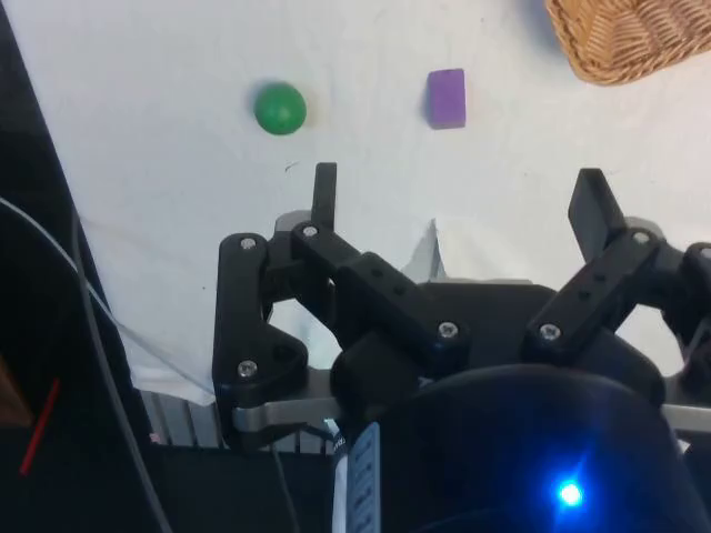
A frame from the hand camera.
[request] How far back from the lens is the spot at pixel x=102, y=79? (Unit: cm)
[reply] 58.6
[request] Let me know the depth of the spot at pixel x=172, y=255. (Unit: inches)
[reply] 29.4
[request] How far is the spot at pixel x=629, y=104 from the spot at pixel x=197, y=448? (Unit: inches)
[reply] 32.2
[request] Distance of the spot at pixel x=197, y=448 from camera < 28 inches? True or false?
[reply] false
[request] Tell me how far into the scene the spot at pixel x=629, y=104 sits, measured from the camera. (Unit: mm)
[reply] 576
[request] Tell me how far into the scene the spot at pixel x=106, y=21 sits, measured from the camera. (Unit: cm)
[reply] 54.7
